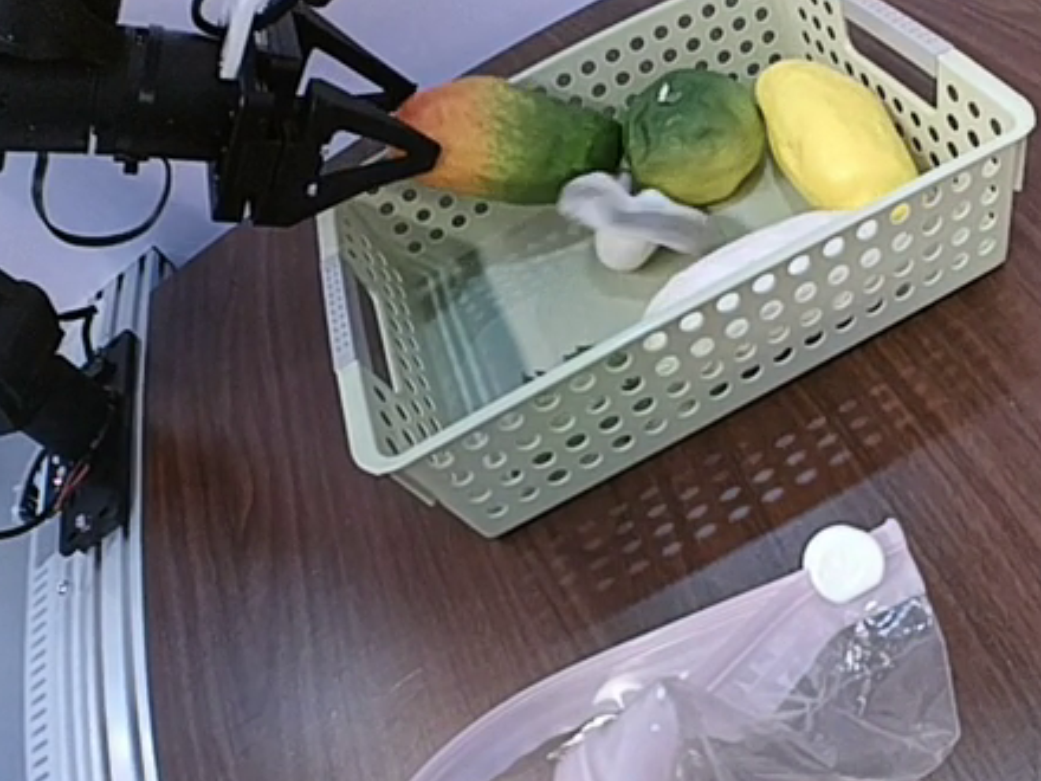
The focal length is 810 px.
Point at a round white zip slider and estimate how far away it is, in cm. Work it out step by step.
Position in the image: (841, 562)
Opposite edges: (828, 529), (861, 595)
Apparent span = √((861 - 828)² + (595 - 529)²) = 74 px
True span ≈ 1.6 cm
Depth = focal length · true span / apparent span = 810 · 1.6 / 74 = 17.5 cm
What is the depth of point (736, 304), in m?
0.282
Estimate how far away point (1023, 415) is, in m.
0.294
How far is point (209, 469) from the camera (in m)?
0.448
